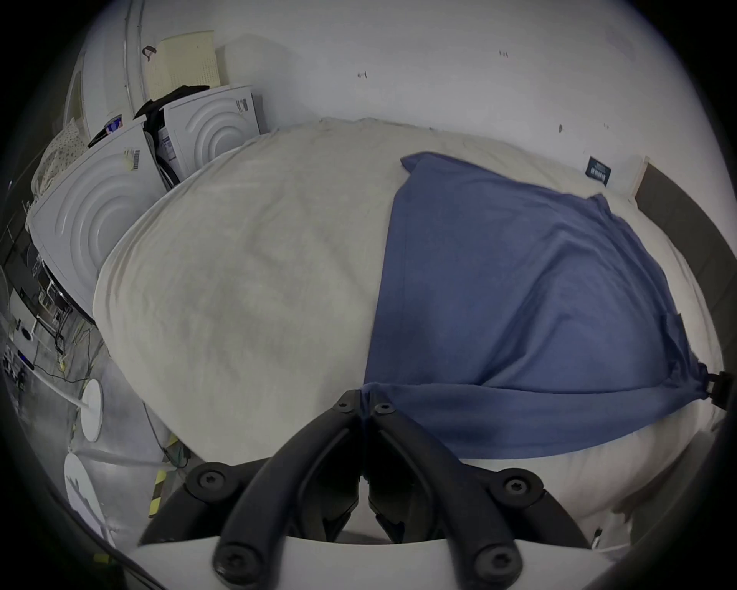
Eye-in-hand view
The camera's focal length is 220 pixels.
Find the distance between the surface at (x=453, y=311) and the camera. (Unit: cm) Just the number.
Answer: 16
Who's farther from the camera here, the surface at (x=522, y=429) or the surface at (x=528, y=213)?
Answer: surface at (x=528, y=213)
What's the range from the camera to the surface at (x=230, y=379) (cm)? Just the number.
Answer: 13
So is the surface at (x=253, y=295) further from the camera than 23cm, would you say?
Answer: No
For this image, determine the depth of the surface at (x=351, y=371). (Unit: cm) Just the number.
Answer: 14
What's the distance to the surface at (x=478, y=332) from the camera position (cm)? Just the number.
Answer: 15
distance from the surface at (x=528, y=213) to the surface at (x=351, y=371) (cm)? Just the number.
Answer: 32
